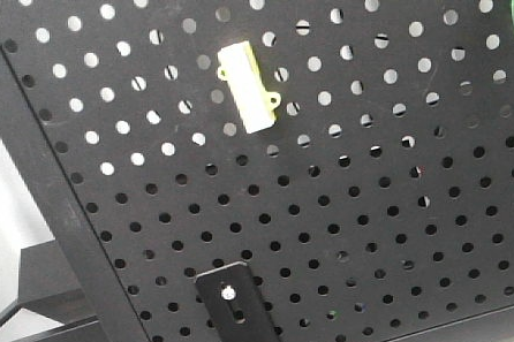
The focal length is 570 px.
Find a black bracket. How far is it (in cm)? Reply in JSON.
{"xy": [232, 298], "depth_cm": 29.7}
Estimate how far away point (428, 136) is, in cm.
26.8
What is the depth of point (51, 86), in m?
0.26
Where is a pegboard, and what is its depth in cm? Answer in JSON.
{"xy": [452, 172], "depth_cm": 27.5}
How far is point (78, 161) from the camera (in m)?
0.27
